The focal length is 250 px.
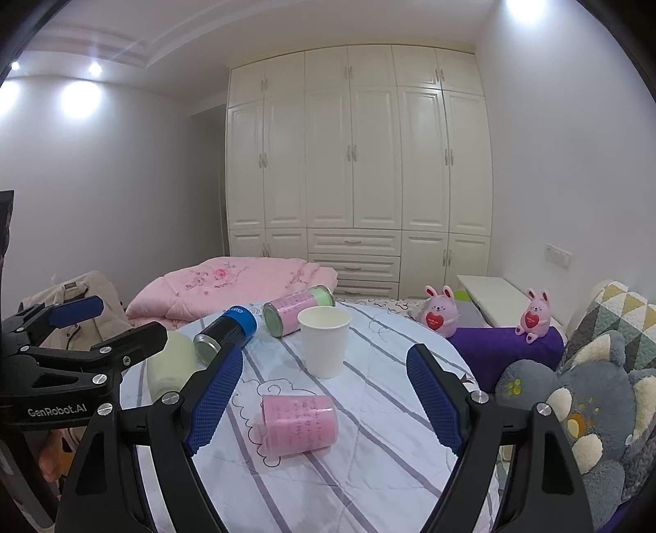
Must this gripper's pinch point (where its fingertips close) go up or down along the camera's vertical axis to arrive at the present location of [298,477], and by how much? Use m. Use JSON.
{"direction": "down", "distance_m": 0.148}

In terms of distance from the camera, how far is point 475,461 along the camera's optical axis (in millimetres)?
47

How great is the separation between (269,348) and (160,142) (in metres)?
3.195

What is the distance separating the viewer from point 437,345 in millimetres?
399

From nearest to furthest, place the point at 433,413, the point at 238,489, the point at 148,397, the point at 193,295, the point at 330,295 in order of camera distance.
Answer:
the point at 433,413, the point at 238,489, the point at 148,397, the point at 330,295, the point at 193,295

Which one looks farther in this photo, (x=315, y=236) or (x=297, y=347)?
(x=315, y=236)

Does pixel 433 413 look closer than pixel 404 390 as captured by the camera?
Yes

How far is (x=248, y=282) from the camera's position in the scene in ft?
4.169

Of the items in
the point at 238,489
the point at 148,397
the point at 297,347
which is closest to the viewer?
the point at 238,489

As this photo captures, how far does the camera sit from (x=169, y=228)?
2707mm

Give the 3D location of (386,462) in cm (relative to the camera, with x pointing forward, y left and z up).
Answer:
(19.6, -6.2, -17.7)

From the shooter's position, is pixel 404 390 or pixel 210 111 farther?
pixel 210 111

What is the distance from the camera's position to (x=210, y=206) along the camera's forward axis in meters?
3.414

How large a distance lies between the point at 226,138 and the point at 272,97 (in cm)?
60.5

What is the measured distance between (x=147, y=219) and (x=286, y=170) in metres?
1.750

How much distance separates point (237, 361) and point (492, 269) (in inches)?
84.88

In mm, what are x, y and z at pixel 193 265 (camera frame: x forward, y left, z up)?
(3182, 1796, 222)

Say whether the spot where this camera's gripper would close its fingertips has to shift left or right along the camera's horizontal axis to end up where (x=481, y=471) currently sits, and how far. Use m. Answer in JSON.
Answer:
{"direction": "right", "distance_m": 0.041}

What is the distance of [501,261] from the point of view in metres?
1.566

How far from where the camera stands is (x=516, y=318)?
933mm

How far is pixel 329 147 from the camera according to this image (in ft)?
6.177

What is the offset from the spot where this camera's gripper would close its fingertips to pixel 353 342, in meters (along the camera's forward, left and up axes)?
(0.298, -0.050, -0.070)

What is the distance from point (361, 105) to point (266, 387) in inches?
84.31

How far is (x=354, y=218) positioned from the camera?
2016 millimetres

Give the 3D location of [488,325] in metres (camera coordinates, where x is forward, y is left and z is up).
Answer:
(0.960, -0.750, -0.200)

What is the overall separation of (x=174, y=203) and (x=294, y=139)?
1848 mm

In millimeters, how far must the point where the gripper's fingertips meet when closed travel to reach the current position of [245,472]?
176
